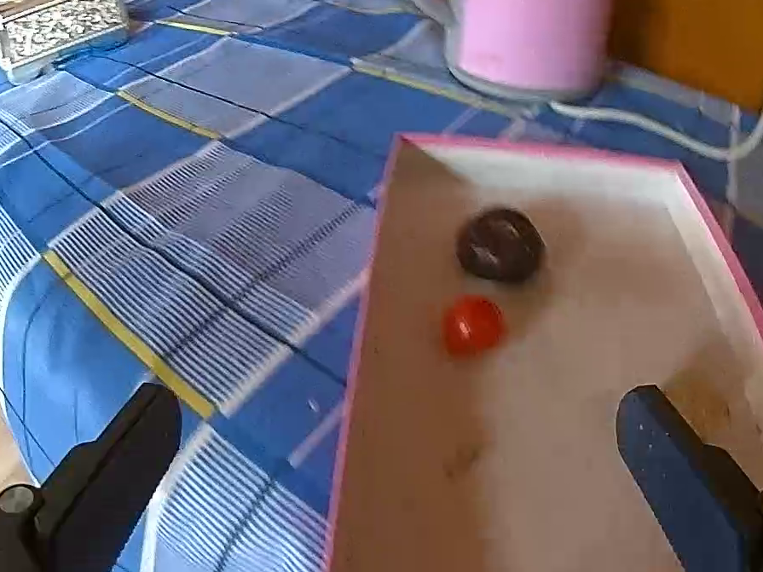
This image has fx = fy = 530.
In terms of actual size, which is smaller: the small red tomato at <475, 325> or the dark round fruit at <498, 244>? small red tomato
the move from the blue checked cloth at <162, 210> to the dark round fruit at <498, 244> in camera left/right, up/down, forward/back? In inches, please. right 7.6; down 0.8; back 2.0
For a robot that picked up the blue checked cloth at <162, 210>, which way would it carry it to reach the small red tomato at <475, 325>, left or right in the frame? right
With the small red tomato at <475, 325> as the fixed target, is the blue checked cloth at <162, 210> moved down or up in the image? down
